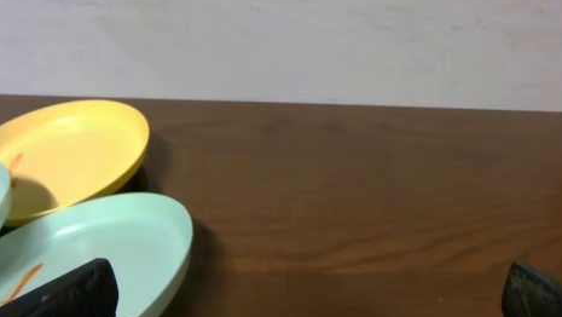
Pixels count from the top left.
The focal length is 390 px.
Compute the norm of the vector from point <520, 10> to point <51, 74>. (Unit: centimetres) -> approx. 71.0 cm
Tell me if point <306, 116> is nearer to the camera than 30 cm. True or false? -> false
Looking at this photo, is point <242, 73> or point <426, 236> farther from where the picture was taken? -> point <242, 73>
Please give distance of point <306, 116> from point <216, 11>. (Unit: centimetres) -> approx. 19.6 cm
